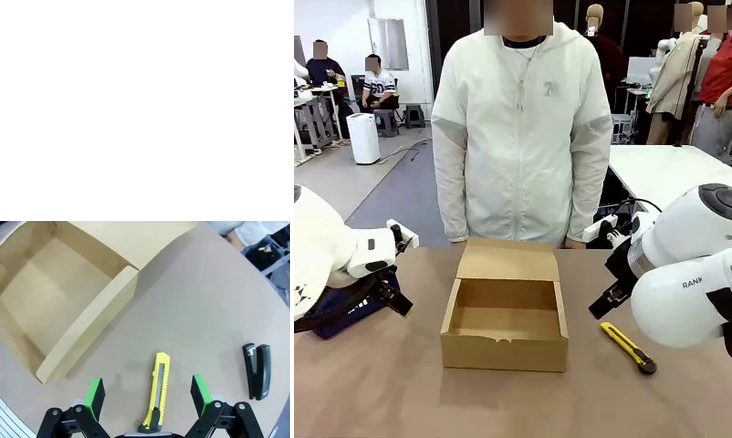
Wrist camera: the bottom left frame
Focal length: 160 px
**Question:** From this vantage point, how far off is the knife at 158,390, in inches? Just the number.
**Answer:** 10.1

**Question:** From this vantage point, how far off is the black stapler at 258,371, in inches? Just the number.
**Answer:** 10.1

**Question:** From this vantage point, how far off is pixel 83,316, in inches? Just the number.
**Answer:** 6.7

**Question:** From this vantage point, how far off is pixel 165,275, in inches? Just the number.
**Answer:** 11.4

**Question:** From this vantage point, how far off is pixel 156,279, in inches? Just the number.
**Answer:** 11.2

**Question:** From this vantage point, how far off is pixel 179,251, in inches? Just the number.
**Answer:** 12.0

